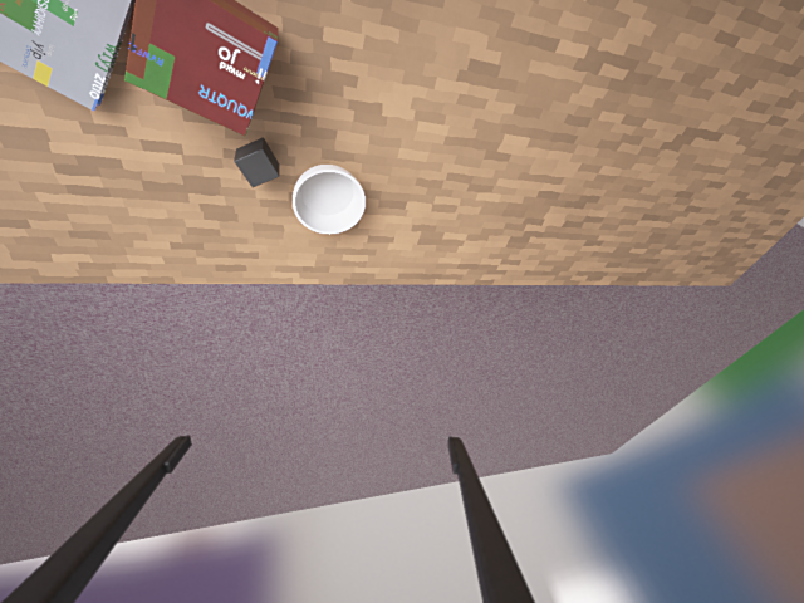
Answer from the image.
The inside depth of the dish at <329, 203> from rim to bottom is 0.03 m.
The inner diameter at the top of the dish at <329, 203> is 0.08 m.
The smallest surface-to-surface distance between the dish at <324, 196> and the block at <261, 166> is 0.02 m.
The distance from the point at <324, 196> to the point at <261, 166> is 0.08 m.
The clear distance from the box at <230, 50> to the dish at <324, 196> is 0.07 m.
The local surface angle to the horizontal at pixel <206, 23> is 0 degrees.
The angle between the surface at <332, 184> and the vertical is 90 degrees.
